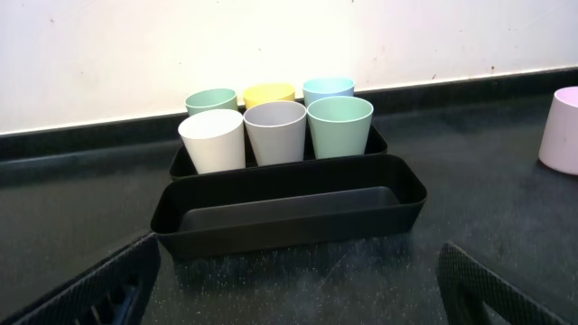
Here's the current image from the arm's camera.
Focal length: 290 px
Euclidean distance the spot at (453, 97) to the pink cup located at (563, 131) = 0.180 m
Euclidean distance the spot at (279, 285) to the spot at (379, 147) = 0.213 m
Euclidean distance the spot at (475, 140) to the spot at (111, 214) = 0.505 m
